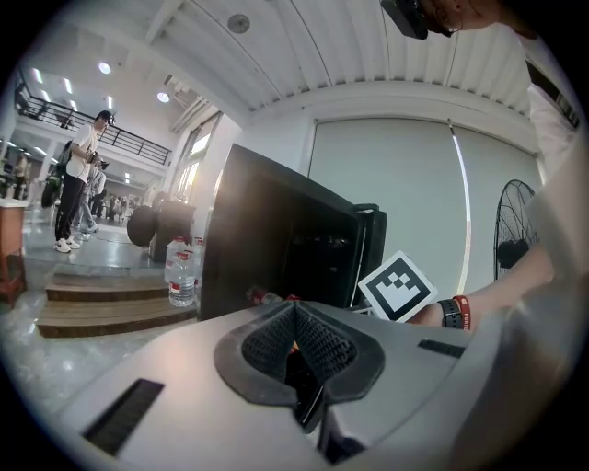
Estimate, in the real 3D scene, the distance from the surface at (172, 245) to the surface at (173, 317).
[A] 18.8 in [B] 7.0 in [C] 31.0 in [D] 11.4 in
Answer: [C] 31.0 in
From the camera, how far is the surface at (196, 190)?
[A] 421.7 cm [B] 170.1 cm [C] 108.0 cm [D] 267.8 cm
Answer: [D] 267.8 cm
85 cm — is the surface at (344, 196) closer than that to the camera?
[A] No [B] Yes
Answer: [A] No
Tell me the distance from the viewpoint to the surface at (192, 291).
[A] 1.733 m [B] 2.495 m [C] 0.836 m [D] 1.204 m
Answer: [D] 1.204 m
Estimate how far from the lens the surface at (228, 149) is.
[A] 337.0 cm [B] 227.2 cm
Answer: [B] 227.2 cm
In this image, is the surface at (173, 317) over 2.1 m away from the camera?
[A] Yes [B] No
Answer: [B] No
